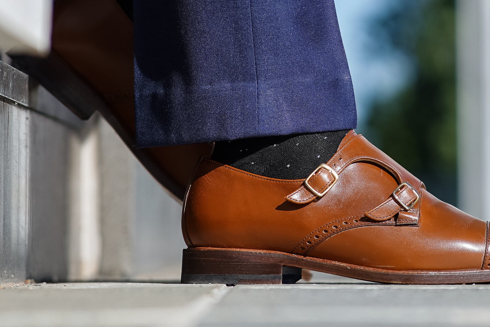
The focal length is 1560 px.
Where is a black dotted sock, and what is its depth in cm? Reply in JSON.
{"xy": [279, 153], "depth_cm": 118.8}
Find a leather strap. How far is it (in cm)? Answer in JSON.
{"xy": [340, 163], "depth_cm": 118.9}
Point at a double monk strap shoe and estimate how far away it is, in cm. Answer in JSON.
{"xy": [352, 227], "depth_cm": 118.7}
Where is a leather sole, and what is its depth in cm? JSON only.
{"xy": [282, 264], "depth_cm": 119.4}
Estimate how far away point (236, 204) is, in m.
1.188
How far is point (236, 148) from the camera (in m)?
1.200
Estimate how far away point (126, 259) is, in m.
1.684
